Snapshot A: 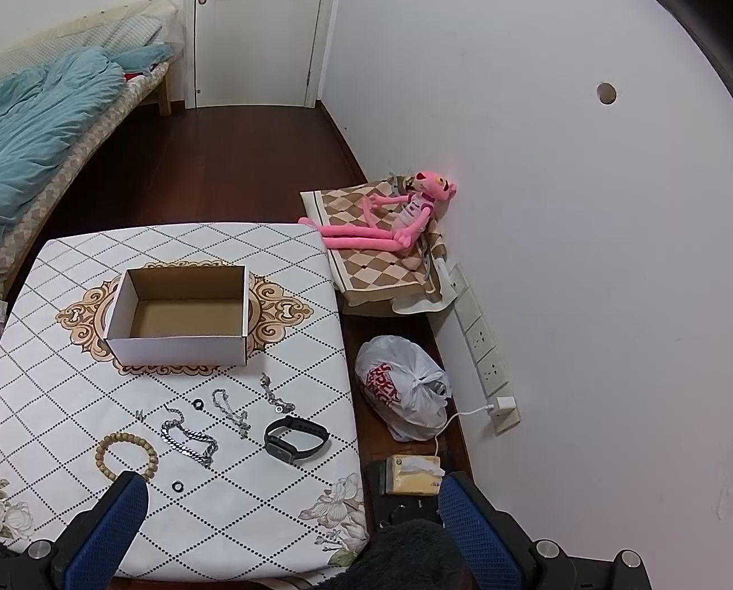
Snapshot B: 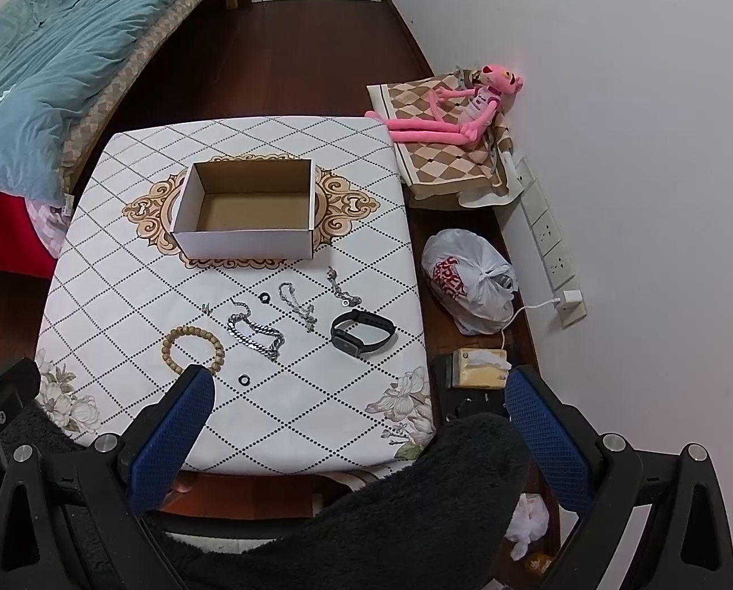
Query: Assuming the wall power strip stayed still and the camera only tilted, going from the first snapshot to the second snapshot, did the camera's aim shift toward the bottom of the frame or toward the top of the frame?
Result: Toward the bottom of the frame.
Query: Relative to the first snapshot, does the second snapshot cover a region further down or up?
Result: Down.
